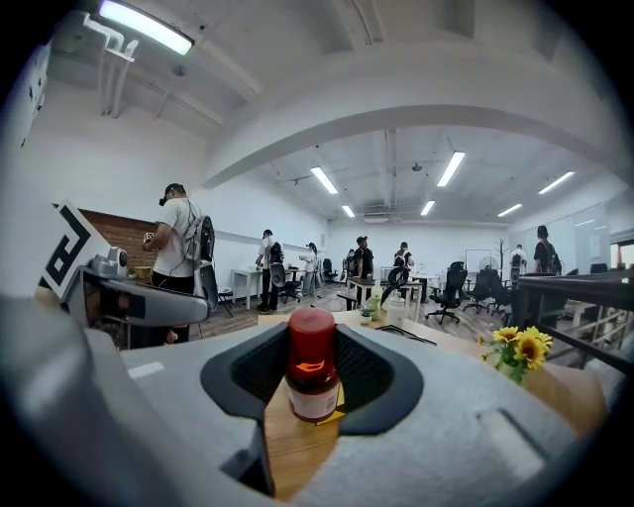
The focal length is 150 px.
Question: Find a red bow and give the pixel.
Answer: Red bow not visible

Question: For my depth test, please say which of pixel column 443, row 302 and the bottle @ column 310, row 366 is the farther object.
Answer: pixel column 443, row 302

Question: camera to pixel column 197, row 191 distance pls
Measure in meters. Round it. Digits only.
Answer: 2.1

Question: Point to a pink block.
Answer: No pink block in this image

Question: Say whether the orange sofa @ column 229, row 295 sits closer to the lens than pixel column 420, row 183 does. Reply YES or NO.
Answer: No orange sofa visible

